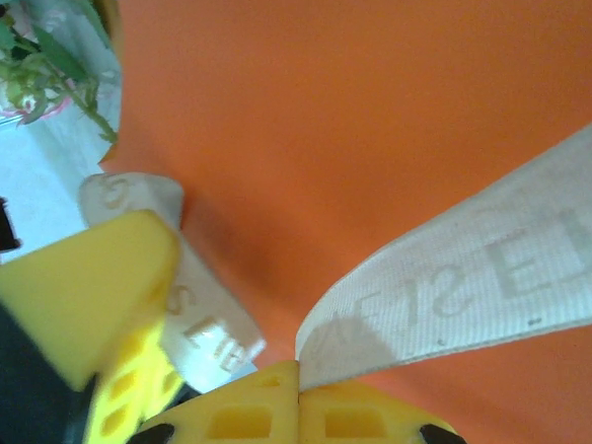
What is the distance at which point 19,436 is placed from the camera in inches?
3.49

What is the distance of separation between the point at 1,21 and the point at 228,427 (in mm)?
366

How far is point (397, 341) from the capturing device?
0.07m

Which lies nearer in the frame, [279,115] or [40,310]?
[40,310]

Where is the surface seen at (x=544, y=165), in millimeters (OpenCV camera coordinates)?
(42, -9, 66)

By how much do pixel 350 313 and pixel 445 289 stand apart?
0.02m

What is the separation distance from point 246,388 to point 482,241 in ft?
0.17

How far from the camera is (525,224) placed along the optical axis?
0.215 feet

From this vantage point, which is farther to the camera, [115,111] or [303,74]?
[115,111]

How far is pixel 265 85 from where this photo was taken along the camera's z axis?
0.363 feet

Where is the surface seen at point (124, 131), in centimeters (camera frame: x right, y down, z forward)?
(-7.8, -4.1, 18.2)

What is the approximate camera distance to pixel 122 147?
193mm

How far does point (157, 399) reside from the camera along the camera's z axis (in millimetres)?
111

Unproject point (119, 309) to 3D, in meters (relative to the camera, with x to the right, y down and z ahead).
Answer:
(-0.039, 0.019, 0.086)

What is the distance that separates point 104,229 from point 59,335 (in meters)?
0.03

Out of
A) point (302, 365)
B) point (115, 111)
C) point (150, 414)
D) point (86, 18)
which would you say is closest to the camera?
point (302, 365)

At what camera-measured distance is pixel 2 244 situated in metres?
0.15

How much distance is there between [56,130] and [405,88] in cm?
55.0

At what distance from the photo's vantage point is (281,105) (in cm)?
11.0

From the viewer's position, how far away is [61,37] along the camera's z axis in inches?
11.59

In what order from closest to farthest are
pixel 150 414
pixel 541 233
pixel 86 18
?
pixel 541 233, pixel 150 414, pixel 86 18

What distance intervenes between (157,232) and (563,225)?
8.2 cm

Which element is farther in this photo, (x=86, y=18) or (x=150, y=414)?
(x=86, y=18)
